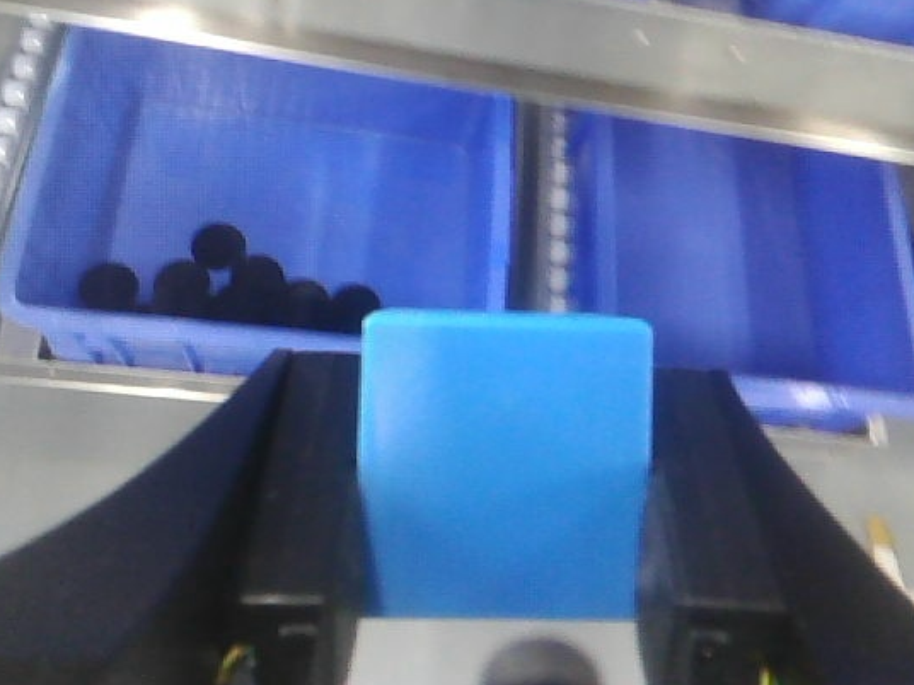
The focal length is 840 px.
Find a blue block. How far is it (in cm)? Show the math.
Position in the image: (505, 467)
Opposite edges: (358, 463), (648, 466)
Size in the image = sqrt((648 - 358)^2 + (466 - 463)^2) = 290 px
Actual size ≈ 3.4 cm
Distance = focal length * actual size / size in the image = 840 * 3.4 / 290 = 9.8 cm
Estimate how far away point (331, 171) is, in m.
0.985
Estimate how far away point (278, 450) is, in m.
0.096
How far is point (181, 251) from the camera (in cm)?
90.3
